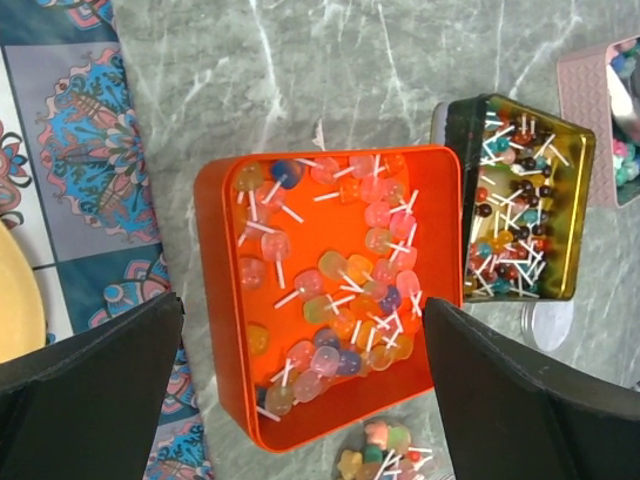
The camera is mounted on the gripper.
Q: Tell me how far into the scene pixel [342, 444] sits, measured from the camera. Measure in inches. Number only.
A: 15
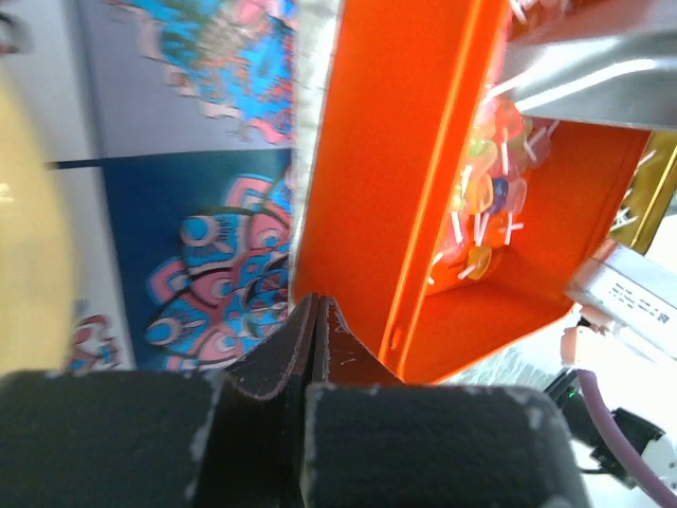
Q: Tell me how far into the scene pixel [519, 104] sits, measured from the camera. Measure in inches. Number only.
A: 8
